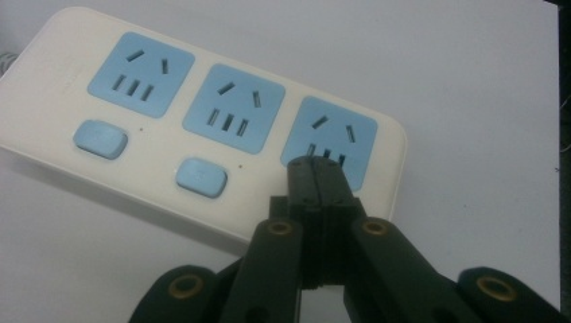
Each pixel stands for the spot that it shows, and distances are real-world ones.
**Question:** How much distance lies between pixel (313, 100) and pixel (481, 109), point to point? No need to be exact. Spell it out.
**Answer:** eleven centimetres

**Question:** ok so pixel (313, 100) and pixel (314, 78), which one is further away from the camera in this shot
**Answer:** pixel (314, 78)

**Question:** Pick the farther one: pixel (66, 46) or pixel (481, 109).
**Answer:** pixel (481, 109)

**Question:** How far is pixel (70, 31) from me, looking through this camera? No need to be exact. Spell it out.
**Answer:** thirteen centimetres

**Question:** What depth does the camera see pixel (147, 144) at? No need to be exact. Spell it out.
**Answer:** eleven centimetres

